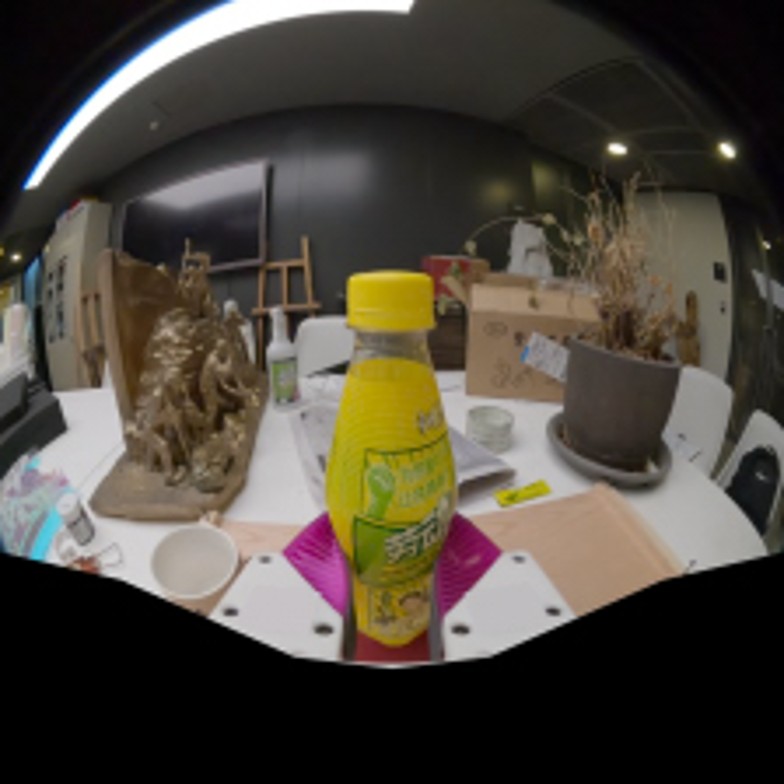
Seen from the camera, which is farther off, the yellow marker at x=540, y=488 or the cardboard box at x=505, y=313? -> The cardboard box, I'd say.
